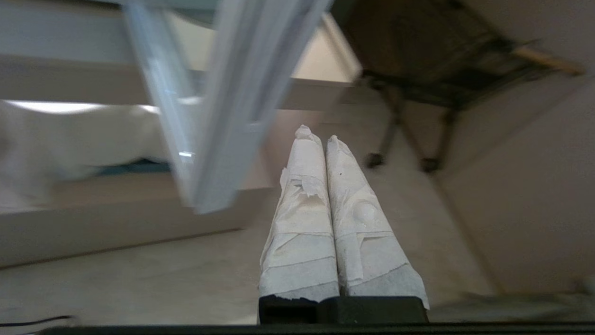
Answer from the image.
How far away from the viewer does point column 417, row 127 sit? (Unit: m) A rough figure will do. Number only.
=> 2.1
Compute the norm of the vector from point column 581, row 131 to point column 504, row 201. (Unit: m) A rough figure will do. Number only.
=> 0.5
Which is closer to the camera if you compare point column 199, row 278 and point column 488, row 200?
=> point column 199, row 278
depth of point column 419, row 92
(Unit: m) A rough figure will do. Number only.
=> 1.6
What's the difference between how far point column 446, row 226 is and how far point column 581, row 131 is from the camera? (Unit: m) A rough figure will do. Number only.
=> 0.6
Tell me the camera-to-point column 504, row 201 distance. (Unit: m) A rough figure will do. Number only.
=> 1.6
